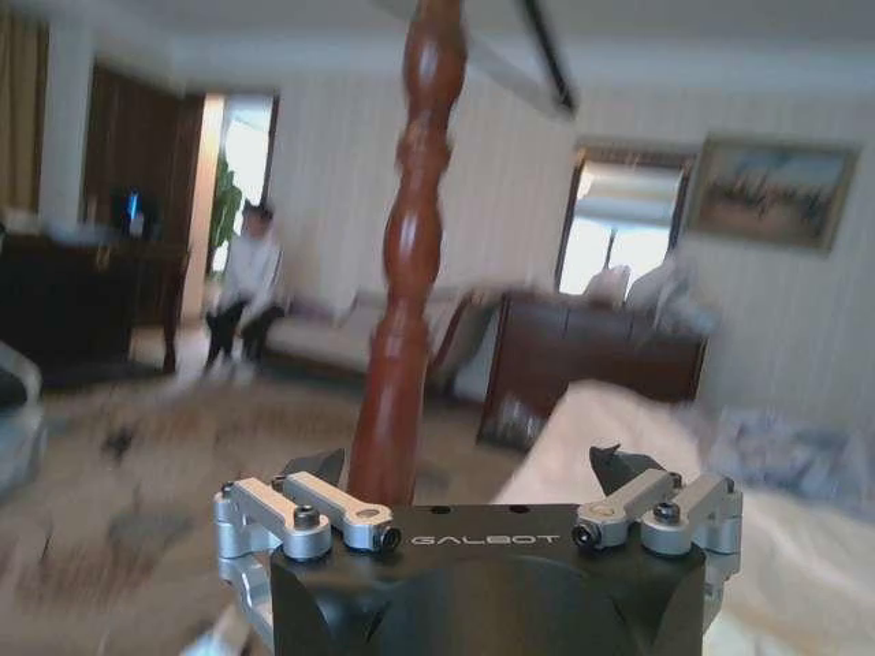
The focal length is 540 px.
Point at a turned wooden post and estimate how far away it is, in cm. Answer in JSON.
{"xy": [387, 433], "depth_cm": 73.1}
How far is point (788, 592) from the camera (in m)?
0.634
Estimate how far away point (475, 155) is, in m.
3.752
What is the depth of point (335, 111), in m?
4.062
